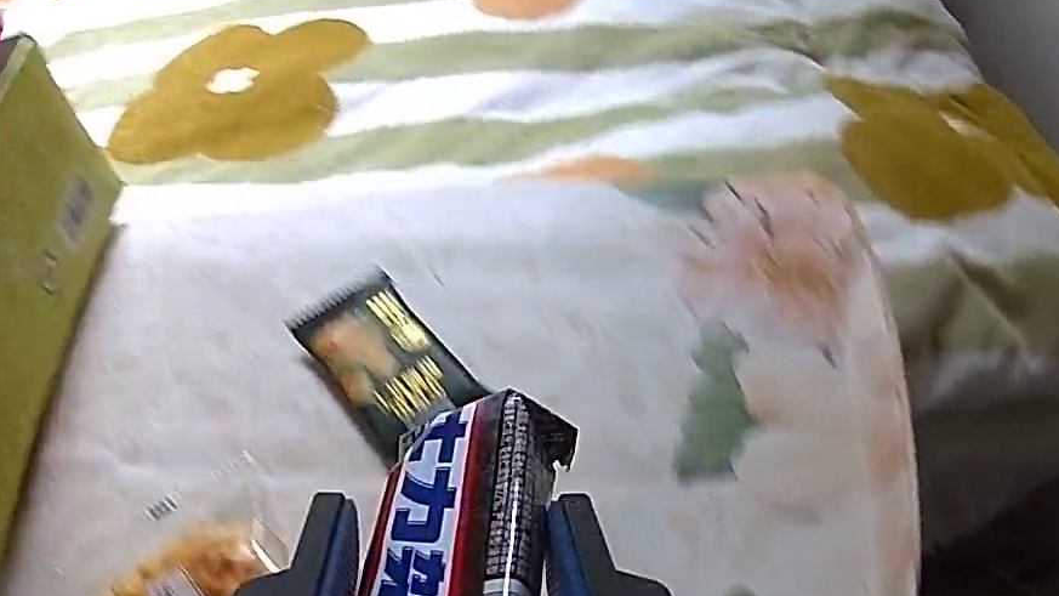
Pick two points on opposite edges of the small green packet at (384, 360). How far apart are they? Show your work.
True size ≈ 4.6 cm
Endpoints: (338, 394), (428, 329)
Apparent size = √((428 - 338)² + (394 - 329)²) = 111 px
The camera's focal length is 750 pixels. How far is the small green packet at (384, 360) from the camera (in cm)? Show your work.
Depth = focal length · true size / apparent size = 750 · 4.6 / 111 = 31.1 cm
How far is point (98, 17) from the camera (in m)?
0.892
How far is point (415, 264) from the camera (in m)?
0.342
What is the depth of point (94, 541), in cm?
28.7
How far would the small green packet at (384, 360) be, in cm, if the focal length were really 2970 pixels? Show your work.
Depth = focal length · true size / apparent size = 2970 · 4.6 / 111 = 123.1 cm
